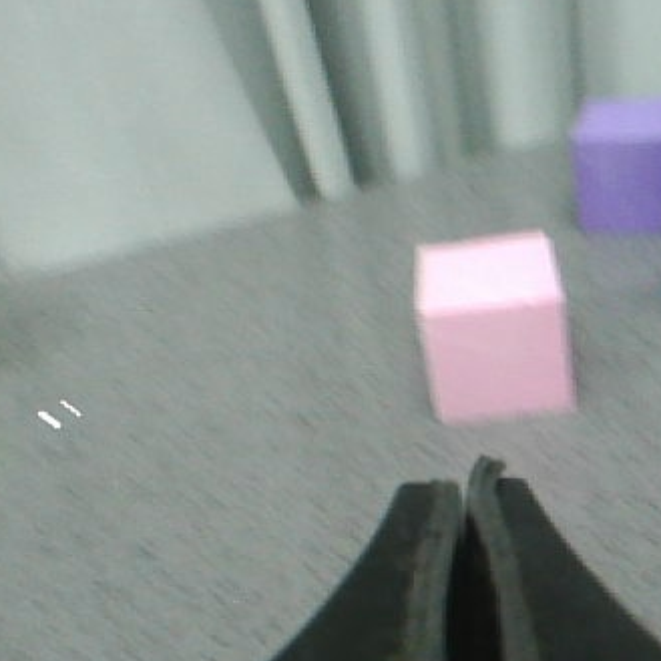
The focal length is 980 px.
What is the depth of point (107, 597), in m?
0.388
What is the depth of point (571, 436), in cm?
43.2
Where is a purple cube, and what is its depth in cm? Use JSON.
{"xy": [629, 141], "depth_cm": 55.2}
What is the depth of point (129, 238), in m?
0.670
